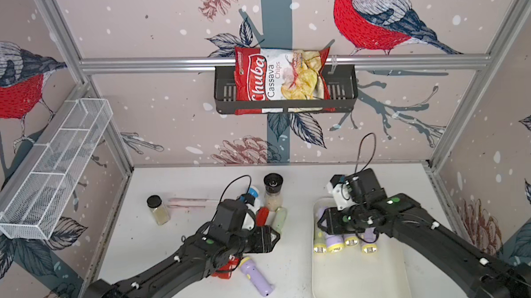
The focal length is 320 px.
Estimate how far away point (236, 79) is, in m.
0.902
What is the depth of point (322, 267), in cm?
95.5
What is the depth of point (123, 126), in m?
1.144
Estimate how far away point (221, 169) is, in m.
1.251
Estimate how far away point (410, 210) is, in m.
0.601
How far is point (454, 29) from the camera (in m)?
0.898
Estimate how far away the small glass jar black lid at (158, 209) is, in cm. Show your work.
Endpoints: (150, 194), (167, 224)
Physical size ≈ 11.7 cm
Size in the image = √((167 - 150)² + (224 - 194)²) = 34 px
Depth = focal length · physical size / size in the image = 320 · 11.7 / 34 = 110.1 cm
